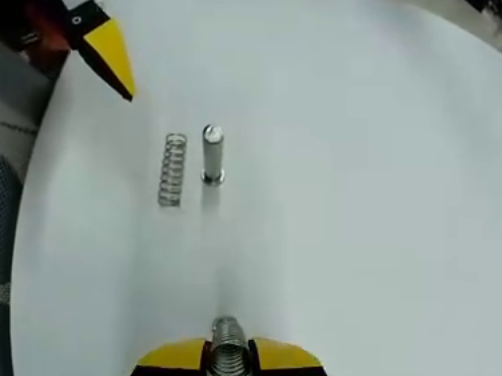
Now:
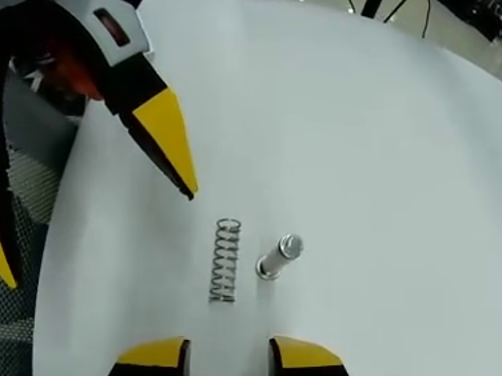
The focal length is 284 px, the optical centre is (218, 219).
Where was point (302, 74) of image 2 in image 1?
[257, 25]
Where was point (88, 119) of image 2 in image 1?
[63, 78]
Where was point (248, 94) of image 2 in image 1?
[204, 43]
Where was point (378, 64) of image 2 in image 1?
[337, 16]
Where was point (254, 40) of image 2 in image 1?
[214, 1]
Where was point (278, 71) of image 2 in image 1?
[234, 24]
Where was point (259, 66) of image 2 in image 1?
[217, 21]
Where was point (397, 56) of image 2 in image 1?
[358, 10]
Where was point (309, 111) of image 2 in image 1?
[260, 54]
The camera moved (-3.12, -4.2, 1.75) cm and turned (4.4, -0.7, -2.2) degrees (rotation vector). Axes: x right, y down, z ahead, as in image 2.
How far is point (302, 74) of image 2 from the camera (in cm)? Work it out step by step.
Match in image 1: (257, 25)
Lens distortion: too large to triangulate
Depth ≈ 24.9 cm
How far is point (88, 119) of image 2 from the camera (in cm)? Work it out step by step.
Match in image 1: (63, 78)
Lens distortion: too large to triangulate
Depth ≈ 22.6 cm
